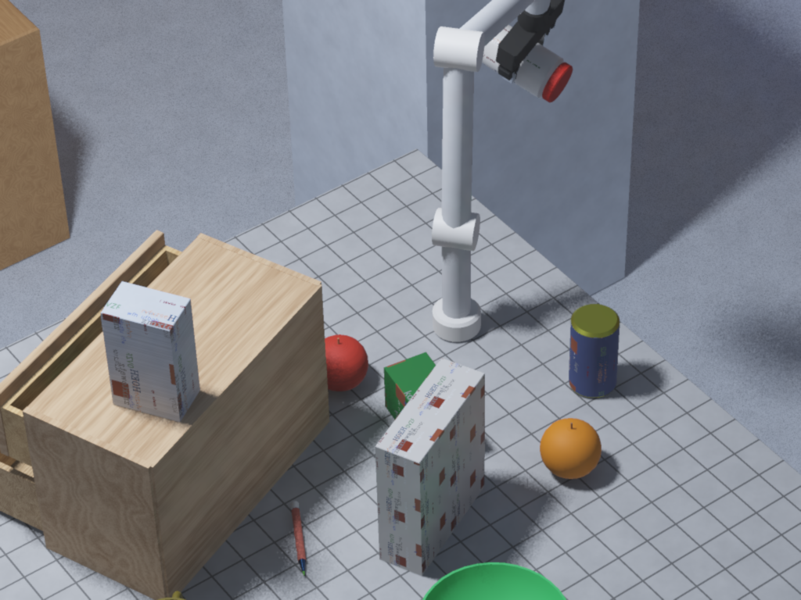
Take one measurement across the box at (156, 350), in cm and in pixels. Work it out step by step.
Physical span ≈ 10.7 cm
Edges: (106, 356), (195, 346)
Span in the image = √((195 - 106)² + (356 - 346)²) = 90 px
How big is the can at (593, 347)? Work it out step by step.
Physical span ≈ 13.2 cm
Edges: (592, 397), (595, 304)
Span in the image = √((595 - 592)² + (397 - 304)²) = 93 px
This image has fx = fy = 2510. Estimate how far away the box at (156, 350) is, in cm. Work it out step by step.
Distance = focal length · physical span / span in the image = 2510 · 10.7 / 90 = 298.4 cm
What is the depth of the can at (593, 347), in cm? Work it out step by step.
Distance = focal length · physical span / span in the image = 2510 · 13.2 / 93 = 356.3 cm
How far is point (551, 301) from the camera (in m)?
3.573
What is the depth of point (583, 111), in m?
4.466
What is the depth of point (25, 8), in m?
5.521
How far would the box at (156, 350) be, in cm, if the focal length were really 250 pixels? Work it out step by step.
Distance = focal length · physical span / span in the image = 250 · 10.7 / 90 = 29.7 cm
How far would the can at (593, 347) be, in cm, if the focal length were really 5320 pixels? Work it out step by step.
Distance = focal length · physical span / span in the image = 5320 · 13.2 / 93 = 755.1 cm
